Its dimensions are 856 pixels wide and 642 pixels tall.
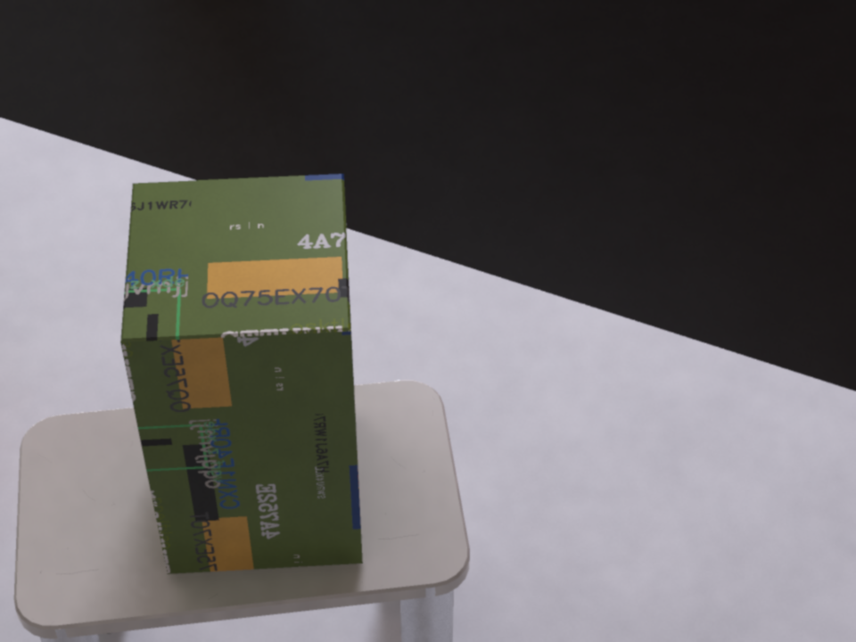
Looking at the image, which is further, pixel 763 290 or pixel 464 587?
pixel 763 290

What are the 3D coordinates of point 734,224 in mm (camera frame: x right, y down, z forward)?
(374, -118, 2053)

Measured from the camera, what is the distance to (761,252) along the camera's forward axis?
6.629 ft

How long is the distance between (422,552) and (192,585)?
83mm

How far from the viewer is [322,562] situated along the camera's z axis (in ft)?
1.979

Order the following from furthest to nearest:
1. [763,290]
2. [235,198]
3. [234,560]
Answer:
[763,290], [234,560], [235,198]

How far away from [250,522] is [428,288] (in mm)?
312

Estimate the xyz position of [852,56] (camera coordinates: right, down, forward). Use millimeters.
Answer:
(574, -357, 2272)

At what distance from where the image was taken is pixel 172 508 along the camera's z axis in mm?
574

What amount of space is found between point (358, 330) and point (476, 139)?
132.7 cm

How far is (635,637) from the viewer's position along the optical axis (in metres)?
0.734

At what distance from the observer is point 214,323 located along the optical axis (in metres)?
0.514

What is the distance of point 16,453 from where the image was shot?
802mm

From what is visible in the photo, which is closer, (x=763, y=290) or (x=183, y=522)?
(x=183, y=522)

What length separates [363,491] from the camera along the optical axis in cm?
62.8

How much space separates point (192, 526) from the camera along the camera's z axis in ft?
1.910

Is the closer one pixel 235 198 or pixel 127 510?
pixel 235 198

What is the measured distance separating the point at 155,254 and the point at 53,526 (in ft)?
0.450

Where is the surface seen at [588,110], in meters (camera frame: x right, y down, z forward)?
(0.209, -0.275, 2.197)

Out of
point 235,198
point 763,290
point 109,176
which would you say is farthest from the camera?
point 763,290

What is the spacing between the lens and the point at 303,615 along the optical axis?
29.19 inches

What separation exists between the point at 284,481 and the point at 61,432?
123mm

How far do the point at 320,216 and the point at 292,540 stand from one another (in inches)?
4.77
